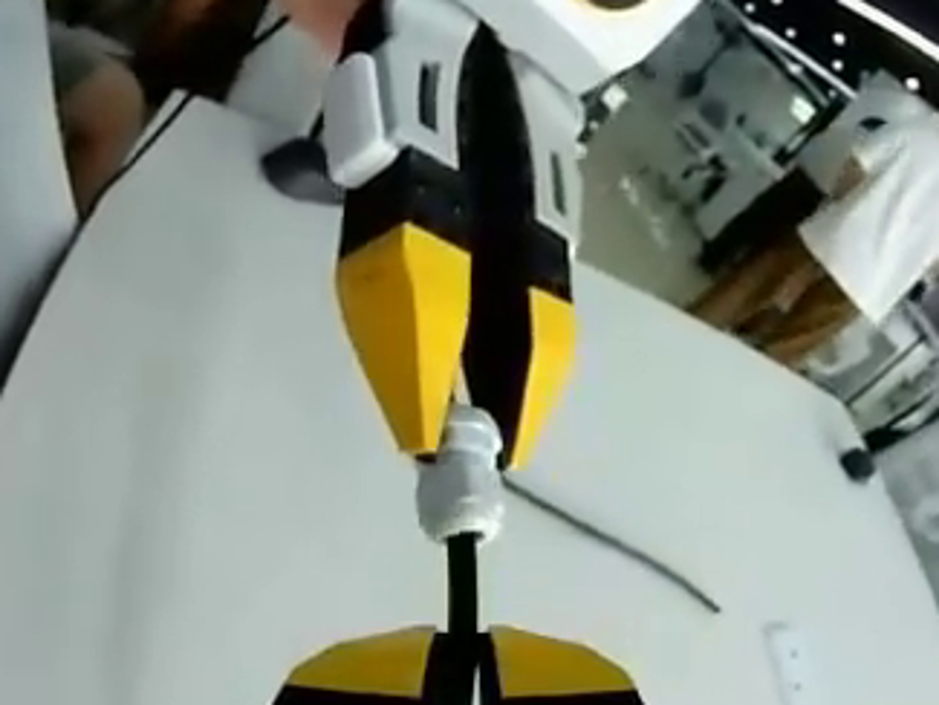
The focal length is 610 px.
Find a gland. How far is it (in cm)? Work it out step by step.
Position in the image: (460, 478)
Opposite edges: (417, 472), (501, 472)
Span in the image = 501 - 417 = 84 px
Physical span: about 1.8 cm
Depth = focal length * physical span / span in the image = 610 * 1.8 / 84 = 13.1 cm
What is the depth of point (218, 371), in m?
0.329
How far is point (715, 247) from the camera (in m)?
3.410
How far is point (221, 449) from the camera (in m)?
0.297
